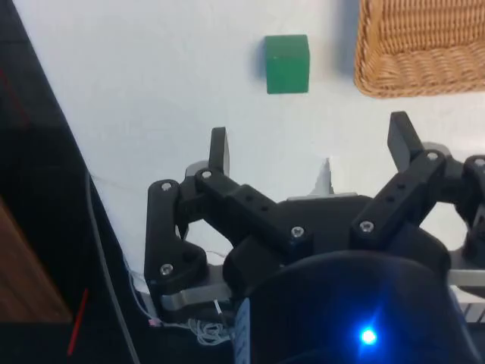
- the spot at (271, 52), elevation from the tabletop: 35 mm
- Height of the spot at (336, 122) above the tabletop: 0 mm
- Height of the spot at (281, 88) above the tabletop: 47 mm
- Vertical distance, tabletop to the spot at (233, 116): 0 mm
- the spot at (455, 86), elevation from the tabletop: 59 mm
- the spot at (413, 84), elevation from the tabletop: 54 mm
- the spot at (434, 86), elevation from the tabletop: 58 mm
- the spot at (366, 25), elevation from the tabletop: 58 mm
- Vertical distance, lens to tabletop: 512 mm
